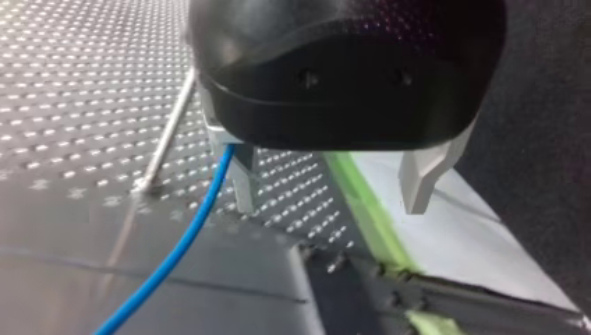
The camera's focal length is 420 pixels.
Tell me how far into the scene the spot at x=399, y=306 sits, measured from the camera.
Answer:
322 mm
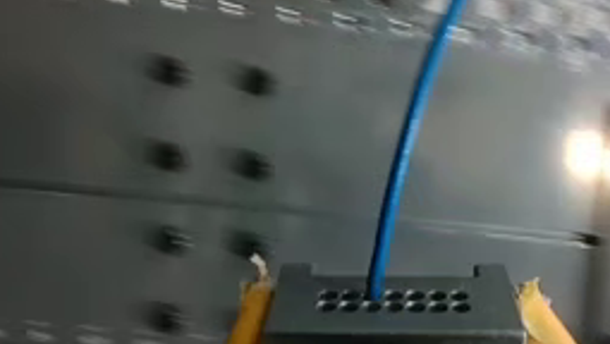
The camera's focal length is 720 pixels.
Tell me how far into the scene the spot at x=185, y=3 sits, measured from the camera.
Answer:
262 mm
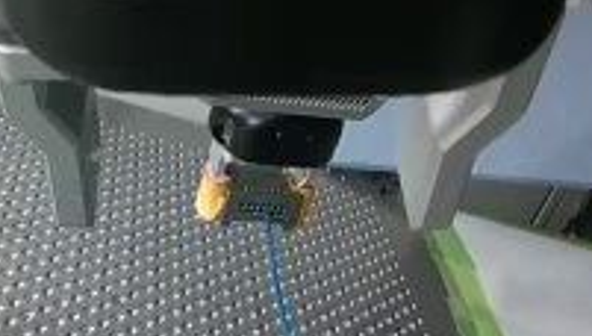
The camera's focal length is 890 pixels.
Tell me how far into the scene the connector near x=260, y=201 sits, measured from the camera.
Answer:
515 mm
